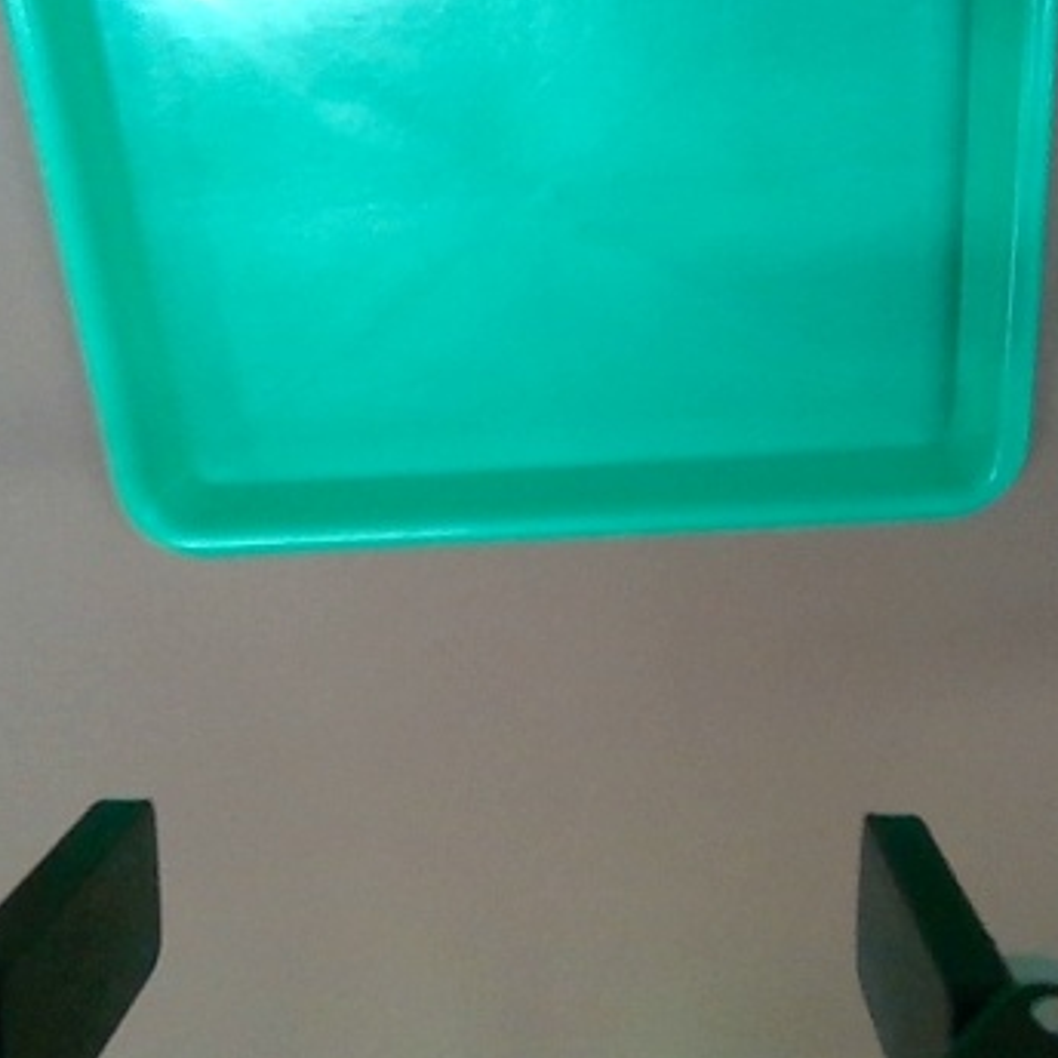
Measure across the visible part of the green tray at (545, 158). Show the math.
Actual size ≈ 33.5 cm
Edge pixels: (50, 199), (1047, 127)
Size in the image = √((1047 - 50)² + (199 - 127)²) = 1000 px
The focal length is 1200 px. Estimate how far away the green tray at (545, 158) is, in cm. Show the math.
Depth = focal length · actual size / size in the image = 1200 · 33.5 / 1000 = 40.2 cm
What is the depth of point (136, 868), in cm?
14.4
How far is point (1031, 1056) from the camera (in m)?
0.100
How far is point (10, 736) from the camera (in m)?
0.512
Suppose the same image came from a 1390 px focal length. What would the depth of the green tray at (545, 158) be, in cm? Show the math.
Depth = focal length · actual size / size in the image = 1390 · 33.5 / 1000 = 46.6 cm
